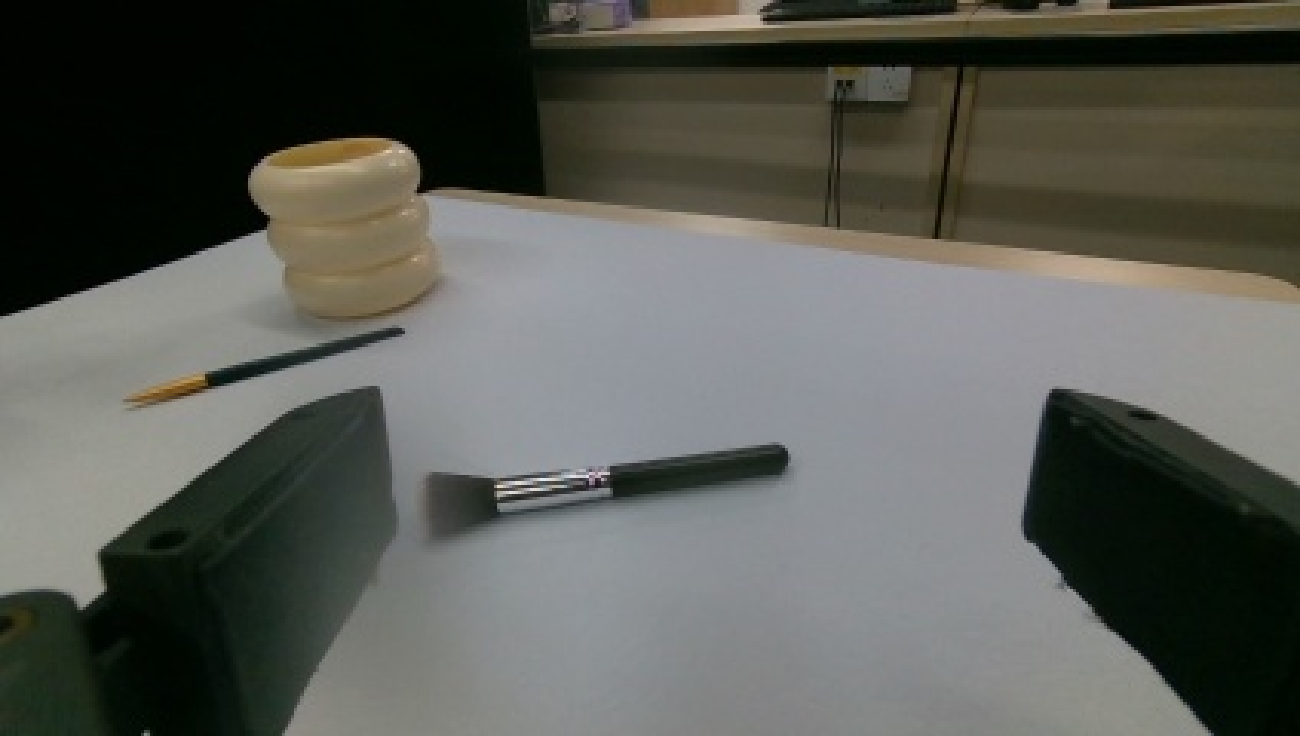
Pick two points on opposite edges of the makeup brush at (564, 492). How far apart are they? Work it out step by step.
Actual span ≈ 14.2 cm
Edge pixels: (432, 504), (777, 473)
Apparent span = sqrt((777 - 432)^2 + (504 - 473)^2) = 346 px
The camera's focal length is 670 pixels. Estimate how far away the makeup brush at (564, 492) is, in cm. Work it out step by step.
Distance from the camera = focal length * actual span / apparent span = 670 * 14.2 / 346 = 27.5 cm
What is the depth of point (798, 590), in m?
0.22
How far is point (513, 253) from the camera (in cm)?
52.4
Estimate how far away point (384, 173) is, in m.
0.41
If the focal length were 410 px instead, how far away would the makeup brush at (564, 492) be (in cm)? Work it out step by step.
Distance from the camera = focal length * actual span / apparent span = 410 * 14.2 / 346 = 16.8 cm
